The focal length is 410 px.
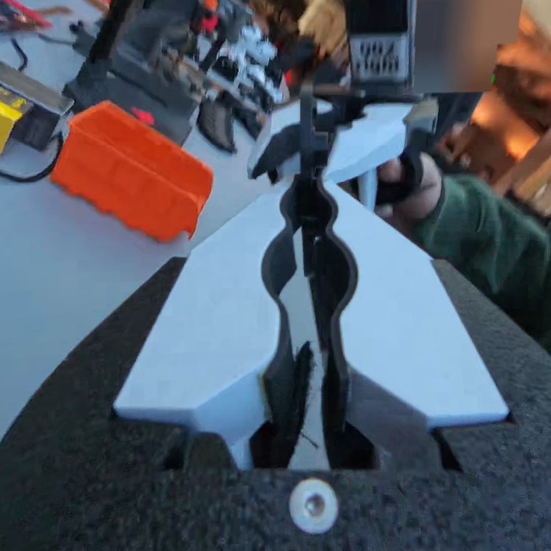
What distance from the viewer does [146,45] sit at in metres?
0.744

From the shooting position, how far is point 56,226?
41.0 centimetres

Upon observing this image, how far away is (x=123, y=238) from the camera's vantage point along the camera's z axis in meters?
0.457

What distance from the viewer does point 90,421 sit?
69mm

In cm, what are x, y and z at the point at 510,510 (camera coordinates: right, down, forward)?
(2.9, 2.8, 5.2)

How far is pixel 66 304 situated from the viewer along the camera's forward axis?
1.174 ft

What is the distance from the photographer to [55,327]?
1.111 ft

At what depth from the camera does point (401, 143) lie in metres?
0.190

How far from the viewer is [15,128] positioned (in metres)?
0.452

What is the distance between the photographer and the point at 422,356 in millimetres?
73

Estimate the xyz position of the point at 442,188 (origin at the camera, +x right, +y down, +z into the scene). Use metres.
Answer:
(0.126, -0.068, 0.291)
